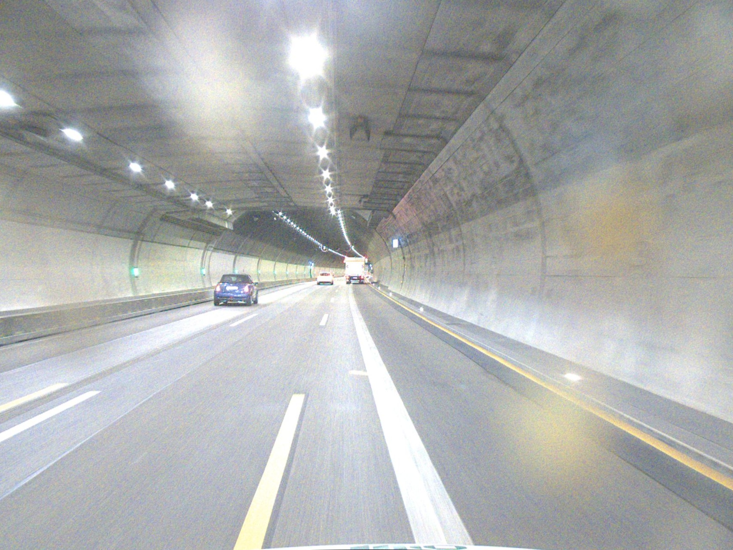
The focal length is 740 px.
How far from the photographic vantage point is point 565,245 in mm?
13898

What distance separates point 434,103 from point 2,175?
14810 mm

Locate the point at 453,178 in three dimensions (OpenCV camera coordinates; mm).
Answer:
(2658, -2811, 22483)

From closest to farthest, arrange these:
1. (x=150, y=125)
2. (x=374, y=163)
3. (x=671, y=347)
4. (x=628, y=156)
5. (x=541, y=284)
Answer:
(x=671, y=347) → (x=628, y=156) → (x=541, y=284) → (x=150, y=125) → (x=374, y=163)

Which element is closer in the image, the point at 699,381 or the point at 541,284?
the point at 699,381

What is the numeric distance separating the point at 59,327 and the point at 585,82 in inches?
513

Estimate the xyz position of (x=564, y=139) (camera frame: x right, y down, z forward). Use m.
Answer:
(3.37, -2.20, 12.55)

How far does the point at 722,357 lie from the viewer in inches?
312

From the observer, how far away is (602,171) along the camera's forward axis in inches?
452

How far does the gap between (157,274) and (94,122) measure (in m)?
28.5

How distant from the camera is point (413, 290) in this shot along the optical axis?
42080 millimetres

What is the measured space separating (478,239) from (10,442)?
17.4m

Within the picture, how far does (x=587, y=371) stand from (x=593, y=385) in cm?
132

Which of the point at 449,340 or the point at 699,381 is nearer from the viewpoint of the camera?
the point at 699,381

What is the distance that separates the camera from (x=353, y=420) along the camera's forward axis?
25.9 ft

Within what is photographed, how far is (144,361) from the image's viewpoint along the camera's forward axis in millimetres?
12751

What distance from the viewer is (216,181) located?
31.7 m

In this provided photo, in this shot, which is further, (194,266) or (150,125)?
(194,266)

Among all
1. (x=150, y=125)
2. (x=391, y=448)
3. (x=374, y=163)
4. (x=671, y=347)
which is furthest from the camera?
(x=374, y=163)

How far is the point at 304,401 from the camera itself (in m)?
8.97

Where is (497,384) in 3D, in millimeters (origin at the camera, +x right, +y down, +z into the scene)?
(1865, 1487, 10540)

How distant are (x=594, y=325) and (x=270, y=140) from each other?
1281 cm

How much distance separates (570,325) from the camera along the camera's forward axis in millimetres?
13082
